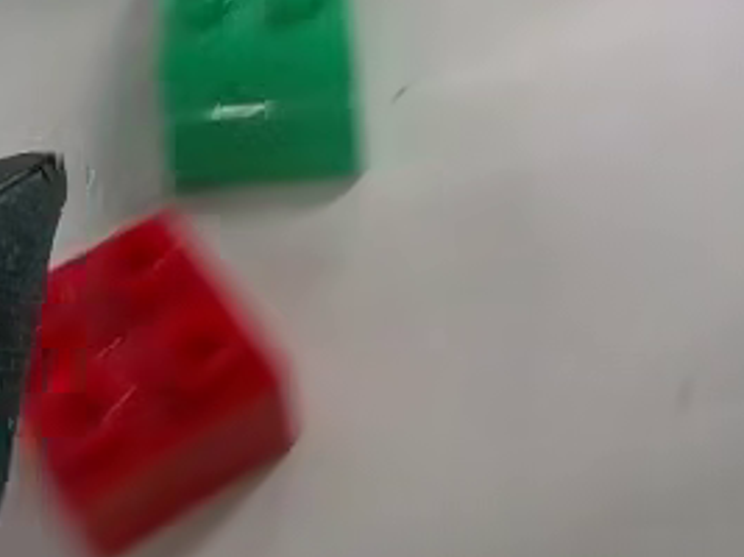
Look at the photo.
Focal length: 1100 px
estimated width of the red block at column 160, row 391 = 2.9 cm
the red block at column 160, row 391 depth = 13.3 cm
